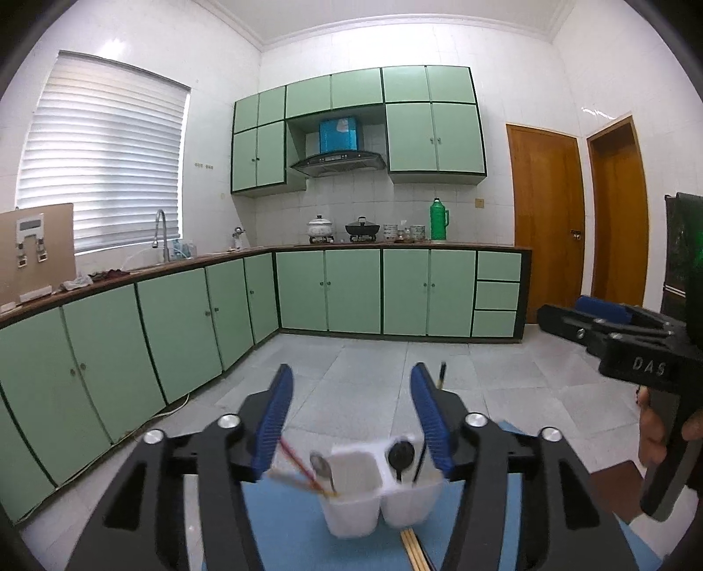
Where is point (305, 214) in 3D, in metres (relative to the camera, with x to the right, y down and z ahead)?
(-0.465, -0.857, 2.618)

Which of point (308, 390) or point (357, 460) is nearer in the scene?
point (357, 460)

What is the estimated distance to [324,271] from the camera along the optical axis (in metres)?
2.170

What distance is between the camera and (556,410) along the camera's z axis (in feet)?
3.426

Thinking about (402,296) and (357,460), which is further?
(402,296)

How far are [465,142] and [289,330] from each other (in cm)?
222.7

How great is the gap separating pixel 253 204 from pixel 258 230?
0.306 meters

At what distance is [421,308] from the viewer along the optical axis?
203.1cm

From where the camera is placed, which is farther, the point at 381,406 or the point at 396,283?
the point at 396,283

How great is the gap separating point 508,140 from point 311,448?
288.0 centimetres

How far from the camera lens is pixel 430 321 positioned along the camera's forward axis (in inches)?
80.20

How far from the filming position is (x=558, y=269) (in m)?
2.094

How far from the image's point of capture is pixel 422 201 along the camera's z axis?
2.308 meters

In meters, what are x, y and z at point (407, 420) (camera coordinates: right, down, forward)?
(0.274, 0.589, 1.194)

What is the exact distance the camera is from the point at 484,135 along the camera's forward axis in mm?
1977

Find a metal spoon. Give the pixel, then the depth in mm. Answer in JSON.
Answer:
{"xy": [321, 468], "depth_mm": 254}

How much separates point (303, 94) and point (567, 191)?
2694 mm

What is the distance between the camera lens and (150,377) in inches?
41.30
